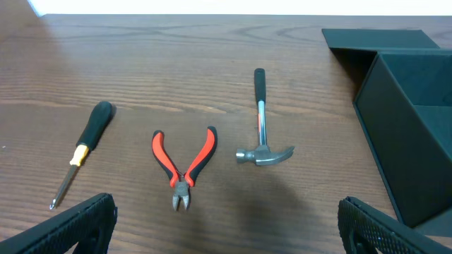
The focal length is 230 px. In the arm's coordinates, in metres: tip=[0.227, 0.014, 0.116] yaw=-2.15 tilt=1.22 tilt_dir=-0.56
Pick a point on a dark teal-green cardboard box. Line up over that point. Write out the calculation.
Dark teal-green cardboard box: pixel (405, 134)
Where the gripper would land: below the picture
Error right in the picture ≈ 0.169 m
Error up in the picture ≈ 0.106 m
Picture right, in the arm's axes = (cos(yaw), sin(yaw)) = (cos(-2.15), sin(-2.15)) = (-0.547, -0.837)
Picture up, in the arm's axes = (-sin(yaw), cos(yaw)) = (0.837, -0.547)
Move = error right · picture right + error up · picture up = 0.169 · (-0.547, -0.837) + 0.106 · (0.837, -0.547) = (-0.004, -0.199) m
Target = tip + move = (0.227, 0.014) + (-0.004, -0.199) = (0.223, -0.185) m
Distance to move = √((-0.004)² + (-0.199)²) = 0.199 m
Lined up before moving (within 0.02 m)? 0.199 ≥ 0.02, so no
